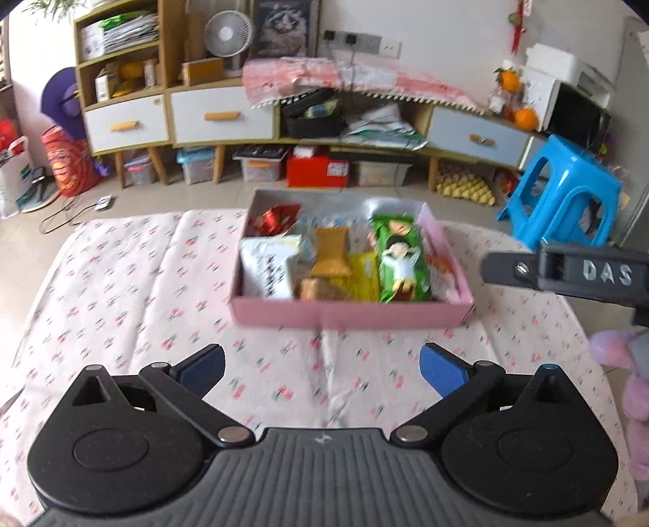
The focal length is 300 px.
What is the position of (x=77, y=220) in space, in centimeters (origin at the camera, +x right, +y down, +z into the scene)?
(-96.2, -21.7, 88.3)

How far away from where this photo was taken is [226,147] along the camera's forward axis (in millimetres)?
1025

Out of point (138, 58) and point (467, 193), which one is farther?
point (467, 193)

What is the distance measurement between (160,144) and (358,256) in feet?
3.194

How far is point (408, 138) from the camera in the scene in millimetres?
942

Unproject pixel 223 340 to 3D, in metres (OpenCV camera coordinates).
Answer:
(-0.096, 0.064, 0.280)

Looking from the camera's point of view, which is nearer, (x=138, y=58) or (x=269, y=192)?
(x=269, y=192)

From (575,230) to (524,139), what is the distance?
0.435 metres

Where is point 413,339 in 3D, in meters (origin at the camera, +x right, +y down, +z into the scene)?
(0.097, 0.068, 0.306)

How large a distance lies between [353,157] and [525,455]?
42.79 inches

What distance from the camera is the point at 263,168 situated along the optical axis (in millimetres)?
1058

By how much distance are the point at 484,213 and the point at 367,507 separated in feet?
4.249

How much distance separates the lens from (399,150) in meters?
0.980

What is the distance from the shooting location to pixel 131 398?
0.077m

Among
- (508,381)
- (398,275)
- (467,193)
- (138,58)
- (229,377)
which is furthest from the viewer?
(467,193)

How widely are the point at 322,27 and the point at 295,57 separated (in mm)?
186

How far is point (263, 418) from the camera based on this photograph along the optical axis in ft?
0.760

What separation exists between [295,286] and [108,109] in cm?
107.1

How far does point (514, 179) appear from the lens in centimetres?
117.6

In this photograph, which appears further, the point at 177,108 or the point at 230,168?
the point at 230,168

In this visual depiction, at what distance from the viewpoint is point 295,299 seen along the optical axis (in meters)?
0.288

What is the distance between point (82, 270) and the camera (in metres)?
0.319

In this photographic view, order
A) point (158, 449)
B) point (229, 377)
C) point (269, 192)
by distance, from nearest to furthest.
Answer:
point (158, 449) → point (229, 377) → point (269, 192)
